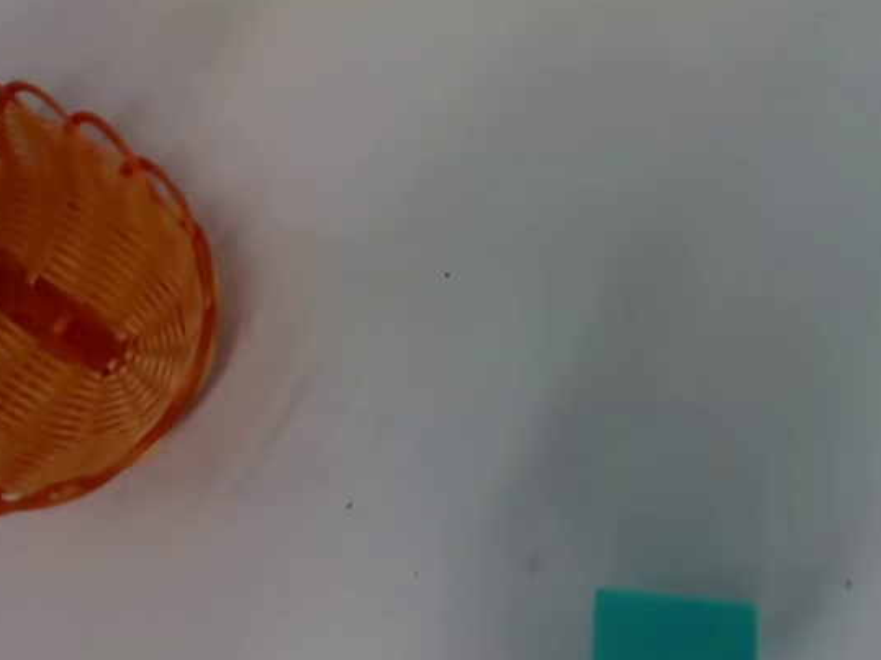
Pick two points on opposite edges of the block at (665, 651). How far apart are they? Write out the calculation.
Real span ≈ 4.3 cm
Edge pixels: (591, 651), (757, 651)
Apparent span = 757 - 591 = 166 px
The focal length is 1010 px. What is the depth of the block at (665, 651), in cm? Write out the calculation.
Distance = focal length * real span / apparent span = 1010 * 4.3 / 166 = 26.2 cm
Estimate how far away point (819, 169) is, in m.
0.326
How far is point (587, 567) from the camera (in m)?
0.316
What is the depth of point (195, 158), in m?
0.354
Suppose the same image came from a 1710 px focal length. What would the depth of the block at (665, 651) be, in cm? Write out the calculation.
Distance = focal length * real span / apparent span = 1710 * 4.3 / 166 = 44.3 cm
